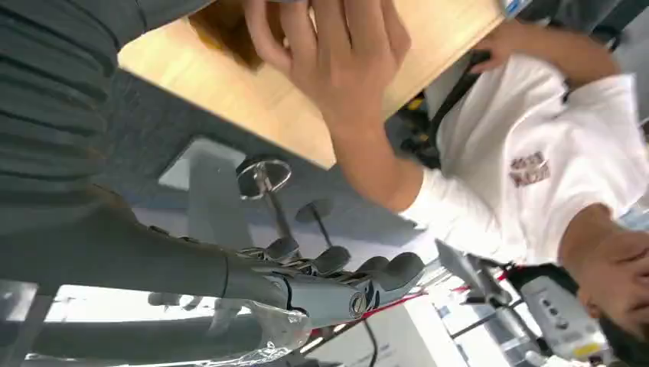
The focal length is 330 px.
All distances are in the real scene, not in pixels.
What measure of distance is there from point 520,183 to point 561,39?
1.046ft

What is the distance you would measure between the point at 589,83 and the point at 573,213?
0.297 metres

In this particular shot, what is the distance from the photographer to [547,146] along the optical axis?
0.701 meters

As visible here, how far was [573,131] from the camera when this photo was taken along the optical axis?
0.692 meters

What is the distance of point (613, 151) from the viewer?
0.686 metres

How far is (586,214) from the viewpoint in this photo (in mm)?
674

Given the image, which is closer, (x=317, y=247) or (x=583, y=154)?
(x=583, y=154)

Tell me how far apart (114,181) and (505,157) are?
1508mm

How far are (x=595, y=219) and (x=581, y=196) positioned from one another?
52 mm

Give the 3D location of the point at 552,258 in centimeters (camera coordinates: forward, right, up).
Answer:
(70.7, 49.1, -15.7)

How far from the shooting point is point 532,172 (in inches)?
27.44

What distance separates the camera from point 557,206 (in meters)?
0.692

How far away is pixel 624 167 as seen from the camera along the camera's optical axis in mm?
682

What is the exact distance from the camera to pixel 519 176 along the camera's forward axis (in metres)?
0.705

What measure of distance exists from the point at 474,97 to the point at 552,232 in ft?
1.107

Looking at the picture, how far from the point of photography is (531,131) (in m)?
0.710

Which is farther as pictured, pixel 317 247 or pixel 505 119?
pixel 317 247

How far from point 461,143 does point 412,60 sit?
0.351 meters

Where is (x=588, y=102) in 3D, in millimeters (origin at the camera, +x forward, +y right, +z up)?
(723, 582, 184)

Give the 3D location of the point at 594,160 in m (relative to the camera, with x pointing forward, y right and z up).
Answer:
(0.679, 0.558, 0.053)

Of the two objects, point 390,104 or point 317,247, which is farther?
point 317,247
